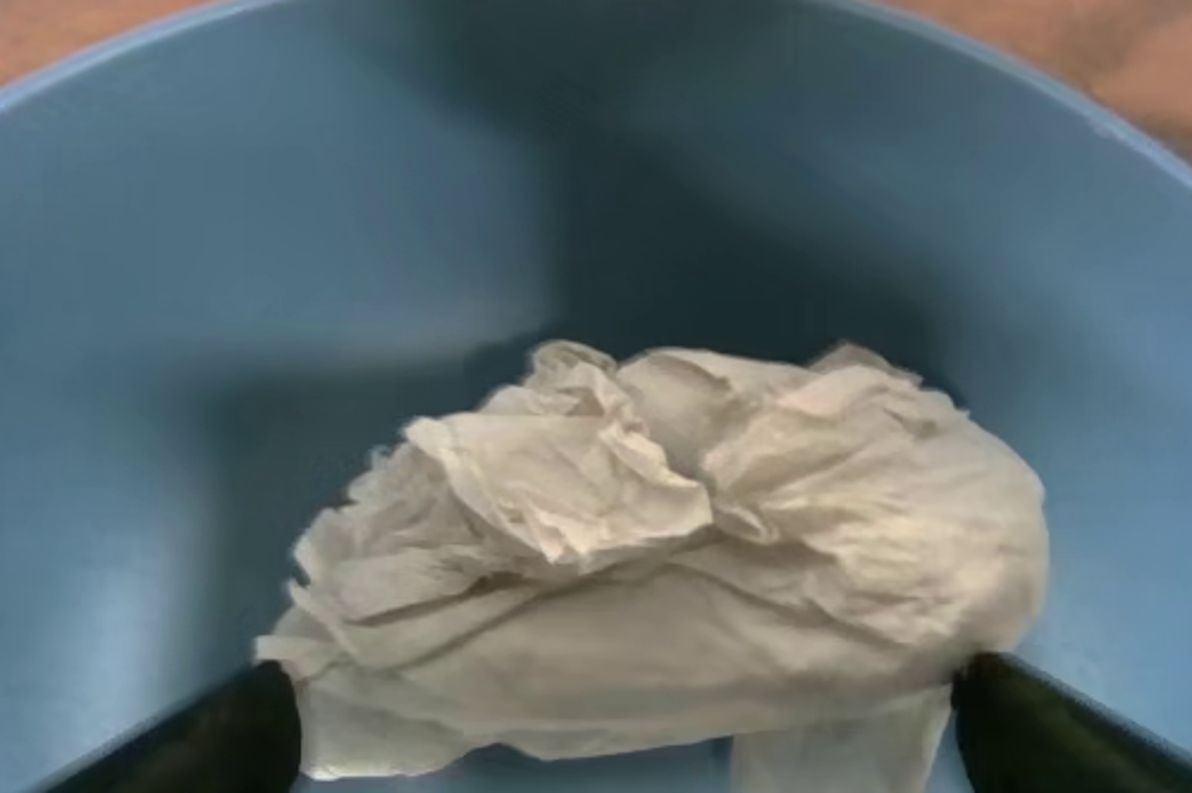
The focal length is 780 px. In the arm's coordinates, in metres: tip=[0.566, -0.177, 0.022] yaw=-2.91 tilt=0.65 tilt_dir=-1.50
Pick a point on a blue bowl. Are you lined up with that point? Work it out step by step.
Blue bowl: at (146, 263)
Going straight down, the gripper lands at: (614, 698)
Error right in the picture: about -0.056 m
Error up in the picture: about 0.049 m
Picture right, in the arm's axes = (cos(yaw), sin(yaw)) = (cos(-2.91), sin(-2.91)) = (-0.973, -0.230)
Picture up, in the arm's axes = (-sin(yaw), cos(yaw)) = (0.230, -0.973)
Move = error right * picture right + error up * picture up = -0.056 * (-0.973, -0.230) + 0.049 * (0.230, -0.973) = (0.066, -0.035) m
Target = tip + move = (0.566, -0.177) + (0.066, -0.035) = (0.632, -0.212) m
Length of the move = sqrt(0.066^2 + (-0.035)^2) = 0.075 m
Lined up (within 0.02 m)? 0.075 >= 0.02, so no
